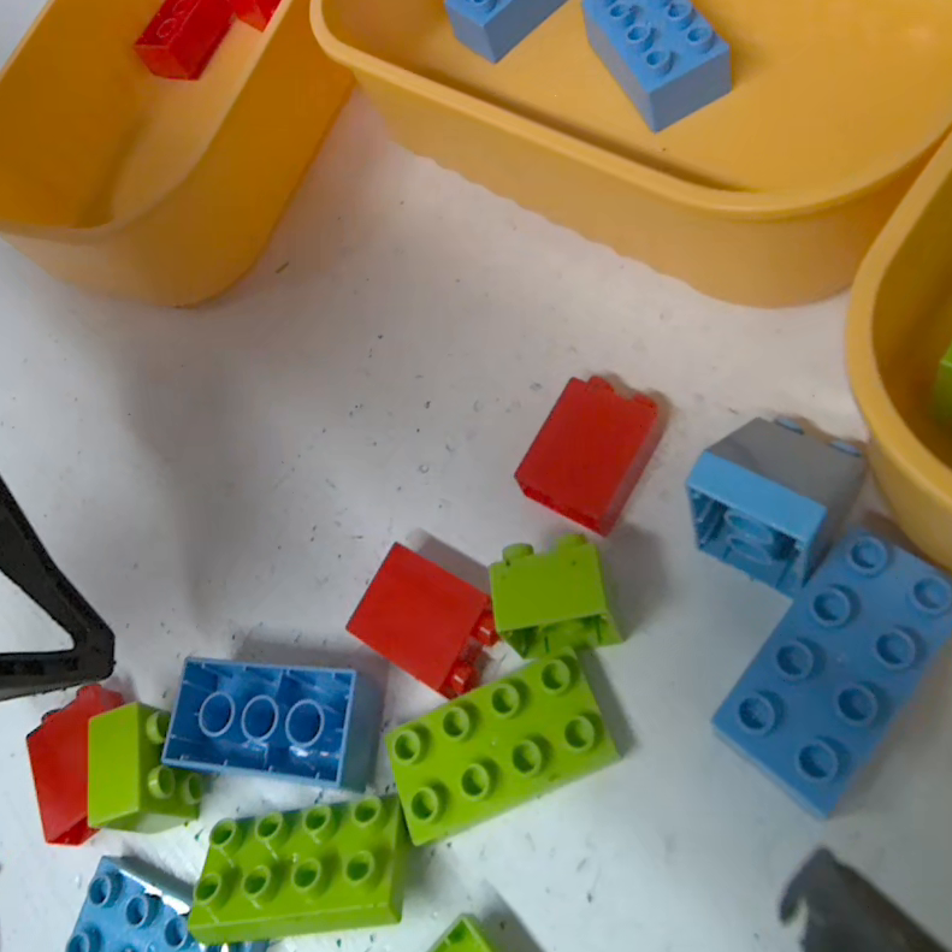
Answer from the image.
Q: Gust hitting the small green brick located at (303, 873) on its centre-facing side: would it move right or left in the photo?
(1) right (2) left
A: 2
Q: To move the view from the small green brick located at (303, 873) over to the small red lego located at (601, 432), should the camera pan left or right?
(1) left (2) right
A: 2
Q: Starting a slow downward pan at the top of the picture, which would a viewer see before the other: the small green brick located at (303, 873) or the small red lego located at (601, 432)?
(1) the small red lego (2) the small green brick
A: 1
